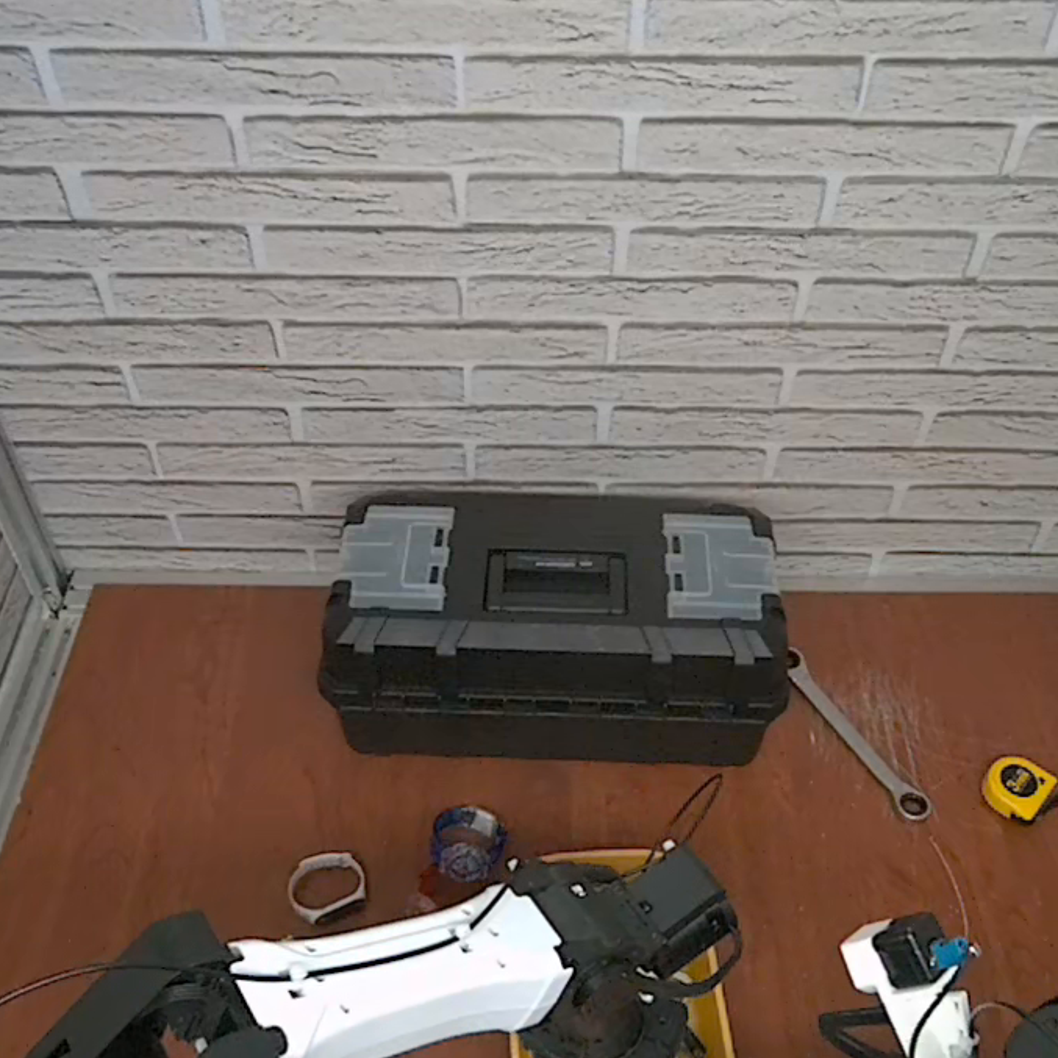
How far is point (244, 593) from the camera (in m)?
1.229
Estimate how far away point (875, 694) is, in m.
1.144
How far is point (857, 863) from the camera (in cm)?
101.9
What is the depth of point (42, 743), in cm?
110.2
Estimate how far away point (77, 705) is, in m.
1.132
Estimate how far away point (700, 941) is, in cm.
69.1
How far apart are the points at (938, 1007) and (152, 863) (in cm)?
70.5
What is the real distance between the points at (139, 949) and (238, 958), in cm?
4.1
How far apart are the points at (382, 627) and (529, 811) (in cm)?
22.4
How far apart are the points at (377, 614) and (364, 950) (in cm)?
47.1
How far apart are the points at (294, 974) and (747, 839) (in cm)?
62.5
